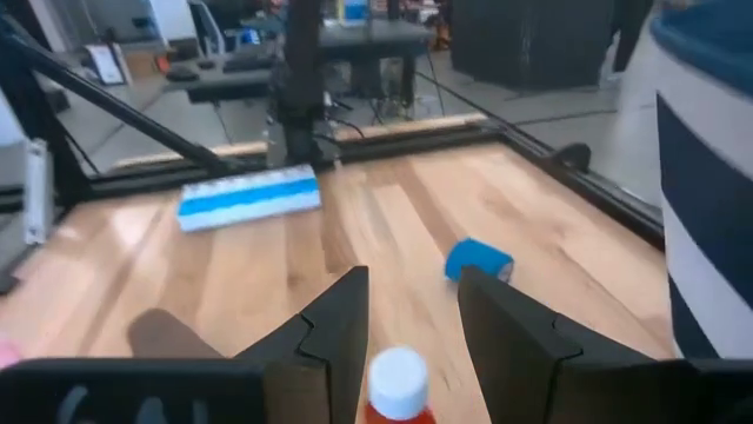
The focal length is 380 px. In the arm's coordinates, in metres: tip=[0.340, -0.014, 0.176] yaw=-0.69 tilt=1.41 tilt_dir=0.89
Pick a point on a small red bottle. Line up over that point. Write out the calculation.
Small red bottle: at (398, 375)
Going straight down, the gripper lands: below the picture
Error right in the picture ~ -0.004 m
Error up in the picture ~ 0.037 m
Picture right, in the arm's axes = (cos(yaw), sin(yaw)) = (cos(-0.69), sin(-0.69)) = (0.771, -0.637)
Picture up, in the arm's axes = (-sin(yaw), cos(yaw)) = (0.637, 0.771)
Move = error right * picture right + error up * picture up = -0.004 * (0.771, -0.637) + 0.037 * (0.637, 0.771) = (0.020, 0.031) m
Target = tip + move = (0.340, -0.014) + (0.020, 0.031) = (0.360, 0.017) m
Length of the move = sqrt(0.020**2 + 0.031**2) = 0.037 m
Already lined up (within 0.02 m)? 0.037 >= 0.02, so no
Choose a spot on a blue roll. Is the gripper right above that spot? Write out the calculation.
Blue roll: at (474, 253)
Going straight down, the gripper lands: below the picture
Error right in the picture ~ 0.079 m
Error up in the picture ~ 0.220 m
Picture right, in the arm's axes = (cos(yaw), sin(yaw)) = (cos(-0.69), sin(-0.69)) = (0.771, -0.637)
Picture up, in the arm's axes = (-sin(yaw), cos(yaw)) = (0.637, 0.771)
Move = error right * picture right + error up * picture up = 0.079 * (0.771, -0.637) + 0.220 * (0.637, 0.771) = (0.201, 0.119) m
Target = tip + move = (0.340, -0.014) + (0.201, 0.119) = (0.541, 0.105) m
Length of the move = sqrt(0.201**2 + 0.119**2) = 0.234 m
Lined up (within 0.02 m)? 0.234 >= 0.02, so no
